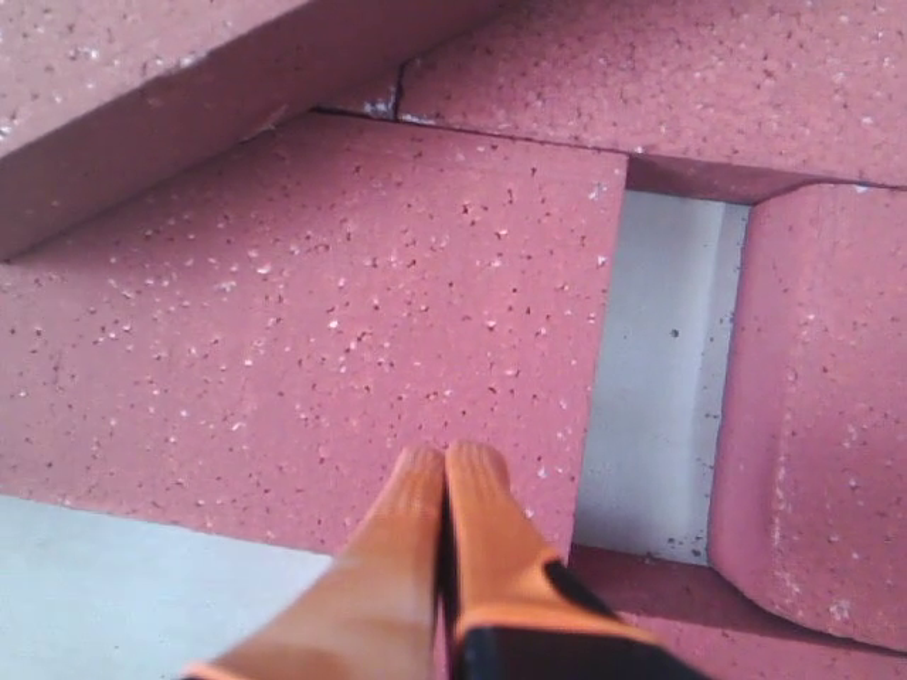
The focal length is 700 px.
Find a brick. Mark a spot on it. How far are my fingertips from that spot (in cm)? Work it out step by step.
Where the fingertips would meet: pixel (447, 496), depth ≈ 12.0 cm
Brick: pixel (808, 520), depth ≈ 18.1 cm
Ahead = object depth - fingertip depth = 18.1 - 12.0 = 6.1 cm
Right of the fingertips ≈ 9.2 cm
Down from the fingertips ≈ 2.2 cm
Straight-line distance = √(ahead² + right² + down²) = √(6.1² + 9.2² + 2.2²) = 11.3 cm
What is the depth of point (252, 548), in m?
0.242
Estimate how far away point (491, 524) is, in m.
0.089
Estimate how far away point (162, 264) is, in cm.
19.5
